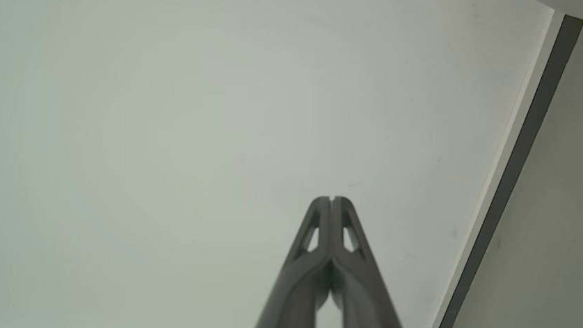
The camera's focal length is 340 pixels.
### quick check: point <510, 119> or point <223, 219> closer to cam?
Point <510, 119>.

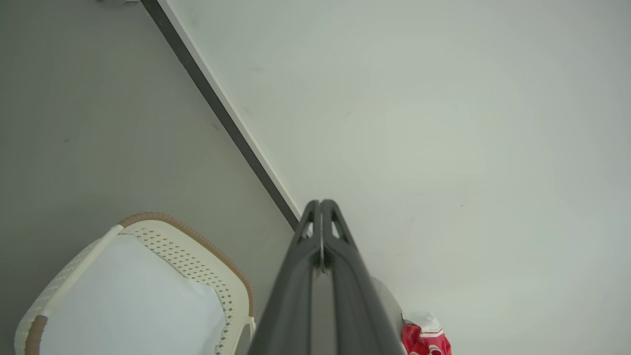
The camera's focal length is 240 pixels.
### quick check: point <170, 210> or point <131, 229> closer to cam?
Point <131, 229>.

